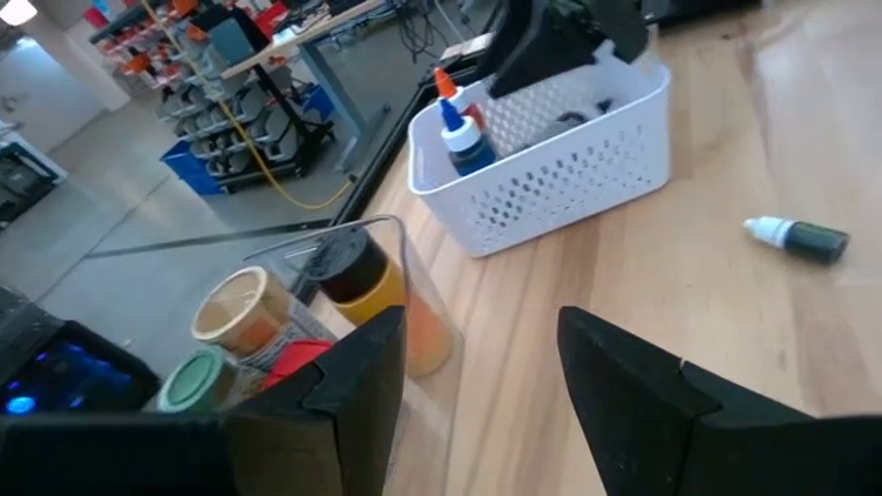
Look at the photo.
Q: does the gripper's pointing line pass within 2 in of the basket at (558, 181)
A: Nope
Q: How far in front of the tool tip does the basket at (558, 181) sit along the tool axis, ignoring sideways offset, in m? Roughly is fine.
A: 0.23 m from the fingertips.
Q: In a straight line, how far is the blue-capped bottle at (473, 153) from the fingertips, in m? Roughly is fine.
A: That's about 0.25 m.
